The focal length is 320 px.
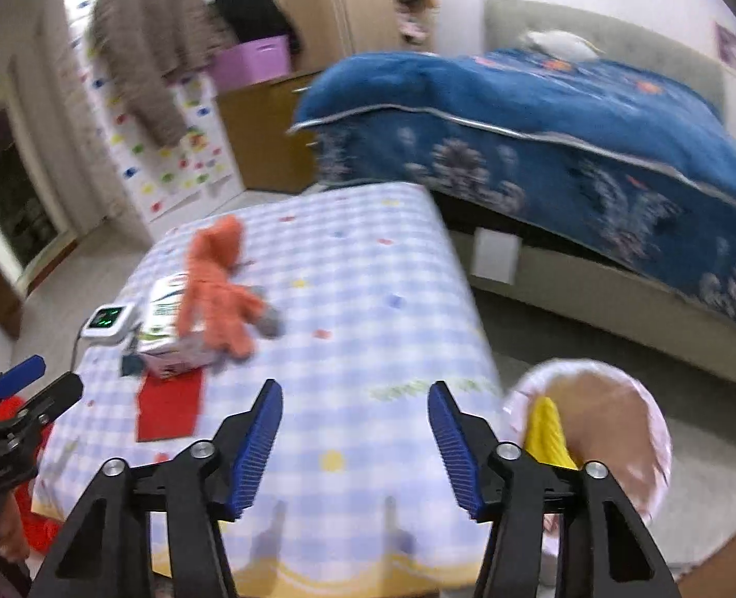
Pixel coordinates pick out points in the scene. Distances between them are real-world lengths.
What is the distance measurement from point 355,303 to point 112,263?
6.142ft

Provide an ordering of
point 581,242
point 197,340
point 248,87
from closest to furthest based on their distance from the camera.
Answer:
point 197,340, point 581,242, point 248,87

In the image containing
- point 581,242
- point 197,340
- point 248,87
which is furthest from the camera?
point 248,87

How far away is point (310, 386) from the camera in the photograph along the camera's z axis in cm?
22.8

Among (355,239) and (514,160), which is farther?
(514,160)

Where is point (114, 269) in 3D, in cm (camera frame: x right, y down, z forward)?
(-139.6, -17.9, 135.7)

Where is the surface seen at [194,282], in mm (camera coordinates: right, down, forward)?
(-145, -15, 240)

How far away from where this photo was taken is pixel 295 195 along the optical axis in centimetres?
150.0

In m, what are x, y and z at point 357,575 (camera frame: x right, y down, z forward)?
(-0.004, 0.153, 0.128)

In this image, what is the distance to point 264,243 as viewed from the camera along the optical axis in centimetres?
38.7

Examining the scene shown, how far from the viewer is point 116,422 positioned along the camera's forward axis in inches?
8.38

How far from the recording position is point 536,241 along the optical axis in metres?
0.520

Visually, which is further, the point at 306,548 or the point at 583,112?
the point at 583,112

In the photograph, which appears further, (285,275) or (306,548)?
(285,275)

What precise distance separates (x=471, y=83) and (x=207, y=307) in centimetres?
46.9

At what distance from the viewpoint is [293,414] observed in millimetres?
212

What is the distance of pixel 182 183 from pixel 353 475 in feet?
5.292

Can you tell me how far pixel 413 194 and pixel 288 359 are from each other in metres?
0.315

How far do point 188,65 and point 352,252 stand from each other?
144.6cm

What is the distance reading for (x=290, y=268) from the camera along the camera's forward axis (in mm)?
338

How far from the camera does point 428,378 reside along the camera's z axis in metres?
0.222

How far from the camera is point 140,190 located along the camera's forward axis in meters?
1.147

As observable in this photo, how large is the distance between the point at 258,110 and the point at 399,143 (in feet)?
3.483
